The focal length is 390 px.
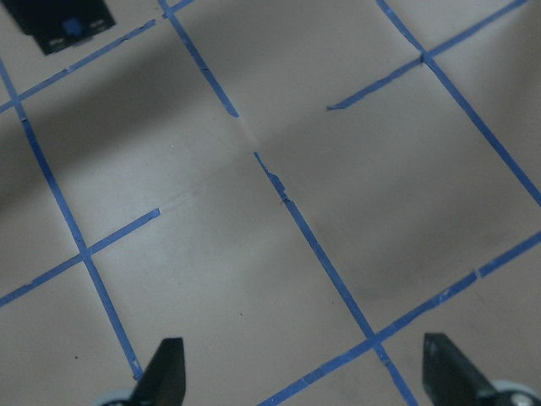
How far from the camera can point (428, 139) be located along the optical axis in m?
0.456

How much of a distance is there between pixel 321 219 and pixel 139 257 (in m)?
0.216

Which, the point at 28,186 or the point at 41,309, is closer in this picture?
the point at 41,309

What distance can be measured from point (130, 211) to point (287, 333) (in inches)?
9.18

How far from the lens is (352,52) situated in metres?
0.491

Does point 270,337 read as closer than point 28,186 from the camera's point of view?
Yes

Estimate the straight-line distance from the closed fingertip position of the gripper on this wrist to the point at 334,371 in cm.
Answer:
28.2

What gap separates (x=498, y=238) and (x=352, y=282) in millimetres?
164

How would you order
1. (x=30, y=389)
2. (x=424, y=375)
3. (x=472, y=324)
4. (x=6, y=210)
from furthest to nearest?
(x=6, y=210) → (x=30, y=389) → (x=472, y=324) → (x=424, y=375)

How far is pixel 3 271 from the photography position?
1.542ft

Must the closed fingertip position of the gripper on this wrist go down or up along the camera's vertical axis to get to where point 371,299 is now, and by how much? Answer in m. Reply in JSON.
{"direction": "down", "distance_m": 0.045}

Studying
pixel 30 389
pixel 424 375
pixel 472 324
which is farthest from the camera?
pixel 30 389

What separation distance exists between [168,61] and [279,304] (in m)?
0.340

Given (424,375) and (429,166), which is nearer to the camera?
(424,375)

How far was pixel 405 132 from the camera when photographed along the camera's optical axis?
1.513 ft

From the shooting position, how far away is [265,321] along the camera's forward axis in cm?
42.8

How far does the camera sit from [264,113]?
0.484 m

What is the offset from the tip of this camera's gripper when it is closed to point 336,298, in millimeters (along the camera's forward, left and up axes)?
(267, -57, -45)

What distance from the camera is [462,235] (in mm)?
429

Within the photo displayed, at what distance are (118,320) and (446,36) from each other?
0.516 m

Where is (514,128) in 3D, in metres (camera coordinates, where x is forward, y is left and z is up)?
(0.450, -0.278, 0.085)

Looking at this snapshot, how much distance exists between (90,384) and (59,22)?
1.274ft

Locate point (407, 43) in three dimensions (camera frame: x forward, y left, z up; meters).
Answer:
(0.486, -0.168, 0.198)

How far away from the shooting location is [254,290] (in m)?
0.437

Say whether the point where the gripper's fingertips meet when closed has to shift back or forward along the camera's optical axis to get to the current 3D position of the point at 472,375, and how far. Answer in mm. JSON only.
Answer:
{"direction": "back", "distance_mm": 46}

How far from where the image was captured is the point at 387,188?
17.66 inches

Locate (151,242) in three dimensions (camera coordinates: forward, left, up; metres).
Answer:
(0.461, 0.141, -0.046)
